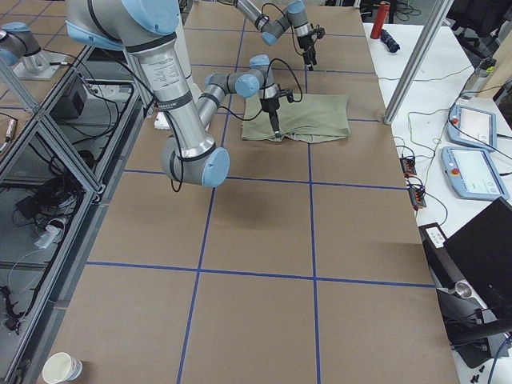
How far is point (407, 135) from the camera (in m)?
1.55
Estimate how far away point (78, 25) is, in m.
0.63
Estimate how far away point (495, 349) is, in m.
0.95
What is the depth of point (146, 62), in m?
0.65
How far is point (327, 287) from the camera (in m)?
0.99
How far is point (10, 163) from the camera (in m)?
1.39
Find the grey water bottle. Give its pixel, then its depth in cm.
(478, 81), 160.1 cm
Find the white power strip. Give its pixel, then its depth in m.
(51, 232), 1.846 m
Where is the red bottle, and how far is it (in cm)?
(382, 14), 195.3 cm
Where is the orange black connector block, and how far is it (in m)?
(408, 163), 1.382 m
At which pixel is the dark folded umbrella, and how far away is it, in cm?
(393, 46), 196.9 cm
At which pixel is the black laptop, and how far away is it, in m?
(482, 249), 0.869 m
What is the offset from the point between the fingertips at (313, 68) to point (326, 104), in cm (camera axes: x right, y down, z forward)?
5.7, 20.2, -4.2
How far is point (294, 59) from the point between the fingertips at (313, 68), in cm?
25.9
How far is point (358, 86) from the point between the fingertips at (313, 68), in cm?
27.6
